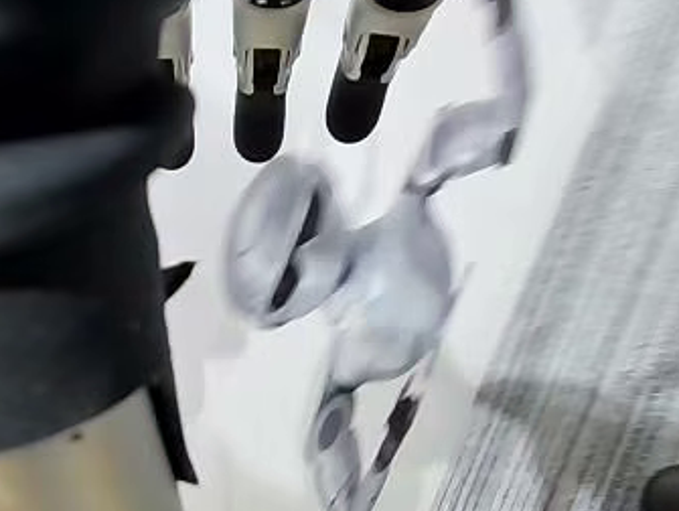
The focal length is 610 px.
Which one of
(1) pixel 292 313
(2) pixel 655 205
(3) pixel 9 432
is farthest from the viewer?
(2) pixel 655 205

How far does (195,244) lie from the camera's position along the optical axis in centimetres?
21.4

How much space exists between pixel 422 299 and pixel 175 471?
318mm

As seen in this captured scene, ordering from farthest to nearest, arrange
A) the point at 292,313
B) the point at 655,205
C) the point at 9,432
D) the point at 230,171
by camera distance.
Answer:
the point at 655,205, the point at 292,313, the point at 230,171, the point at 9,432

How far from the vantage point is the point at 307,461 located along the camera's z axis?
0.34 meters

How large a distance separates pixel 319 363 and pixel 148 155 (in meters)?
0.26

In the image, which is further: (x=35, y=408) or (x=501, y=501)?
(x=501, y=501)

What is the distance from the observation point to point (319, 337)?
1.015 ft

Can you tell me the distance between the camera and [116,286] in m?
0.07

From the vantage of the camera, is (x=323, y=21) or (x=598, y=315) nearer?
(x=323, y=21)

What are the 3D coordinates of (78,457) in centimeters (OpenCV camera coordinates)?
(-3.3, 2.6, 7.5)

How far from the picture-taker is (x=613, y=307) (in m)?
0.58

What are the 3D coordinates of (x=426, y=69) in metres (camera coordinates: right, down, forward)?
(0.040, -0.088, 0.308)

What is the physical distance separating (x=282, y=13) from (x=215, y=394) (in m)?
0.18

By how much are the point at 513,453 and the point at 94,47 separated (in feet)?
1.97

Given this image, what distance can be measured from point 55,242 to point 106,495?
0.124 ft

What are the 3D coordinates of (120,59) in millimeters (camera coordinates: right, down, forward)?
(-21, -19, 58)

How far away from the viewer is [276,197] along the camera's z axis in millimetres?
243

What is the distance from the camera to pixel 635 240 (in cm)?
58.5

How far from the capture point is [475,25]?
0.33 m

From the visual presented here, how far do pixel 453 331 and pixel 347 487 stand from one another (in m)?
0.14

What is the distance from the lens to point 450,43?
317mm
